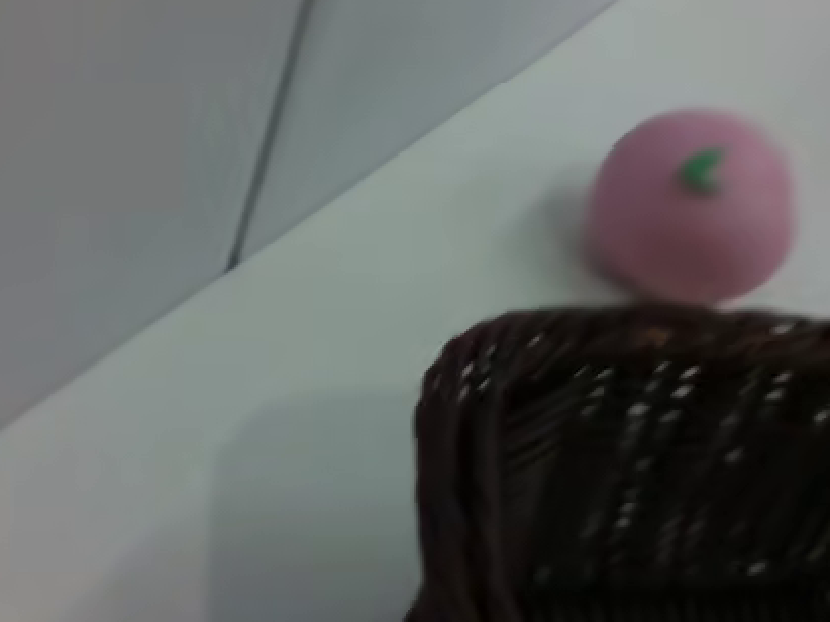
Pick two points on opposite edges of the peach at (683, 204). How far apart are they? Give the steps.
True size ≈ 6.6 cm
Opposite edges: (591, 191), (793, 220)
Size in pixels = sqrt((793 - 591)^2 + (220 - 191)^2) = 204 px
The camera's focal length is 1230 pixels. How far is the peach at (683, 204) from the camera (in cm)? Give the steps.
Depth = focal length * true size / size in pixels = 1230 * 6.6 / 204 = 39.8 cm
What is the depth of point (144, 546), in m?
0.347
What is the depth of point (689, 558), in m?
0.373
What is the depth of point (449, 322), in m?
0.418
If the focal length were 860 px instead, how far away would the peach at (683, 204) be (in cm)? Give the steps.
Depth = focal length * true size / size in pixels = 860 * 6.6 / 204 = 27.8 cm
